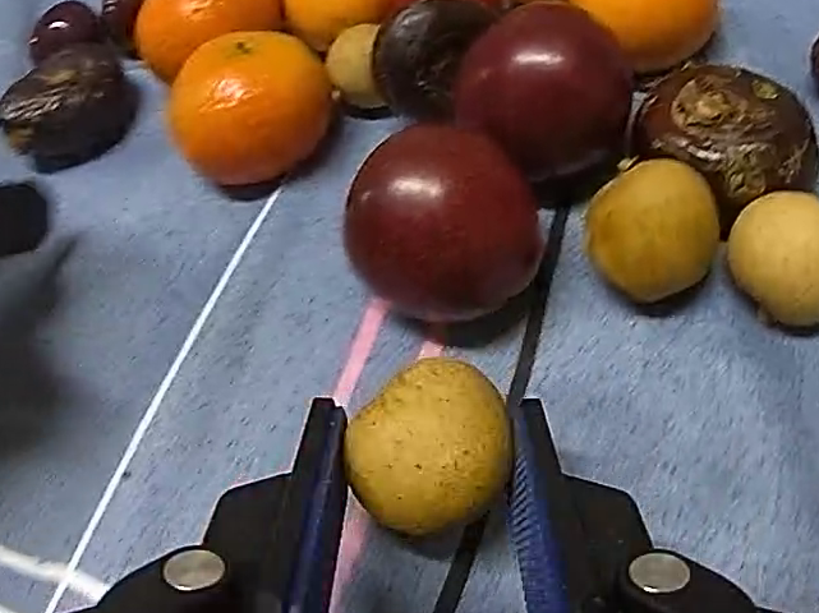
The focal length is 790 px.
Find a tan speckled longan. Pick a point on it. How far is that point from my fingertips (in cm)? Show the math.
Where the fingertips would meet: pixel (433, 440), depth ≈ 12.9 cm
Tan speckled longan: pixel (428, 442), depth ≈ 10.9 cm
Forward = object depth - fingertip depth = 10.9 - 12.9 = -2.0 cm
Right of the fingertips ≈ -0.1 cm
Down from the fingertips ≈ -0.6 cm
Distance = √(forward² + right² + down²) = √((-2.0)² + (-0.1)² + (-0.6)²) = 2.1 cm
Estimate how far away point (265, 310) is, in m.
0.17
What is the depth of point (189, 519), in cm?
14.2
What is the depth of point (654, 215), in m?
0.14
